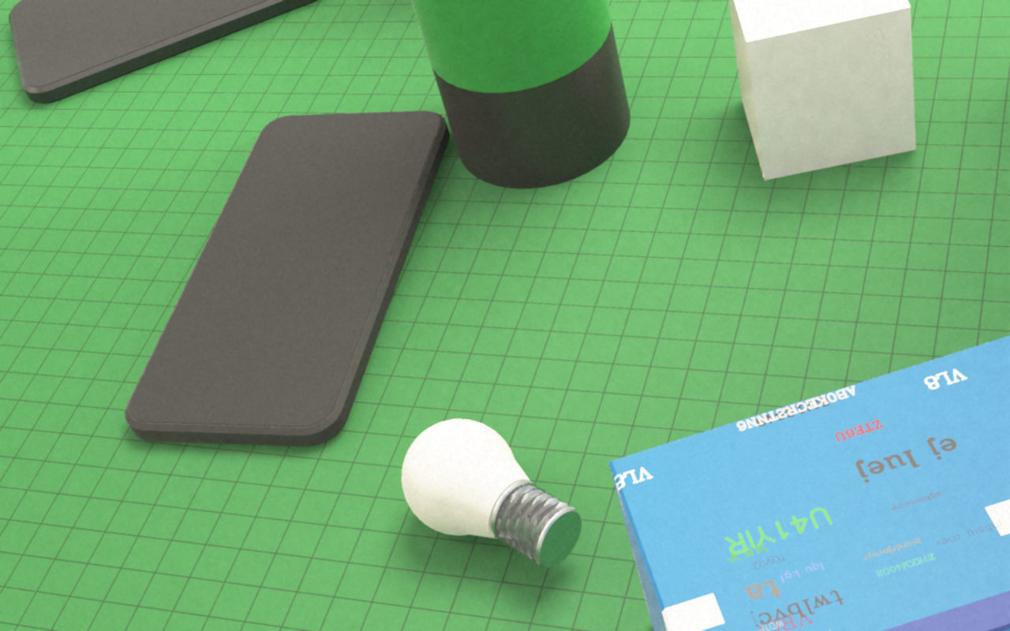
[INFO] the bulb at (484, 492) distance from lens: 15.3 in
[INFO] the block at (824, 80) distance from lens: 18.1 in
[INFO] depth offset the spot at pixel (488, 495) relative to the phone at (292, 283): -3.8 in
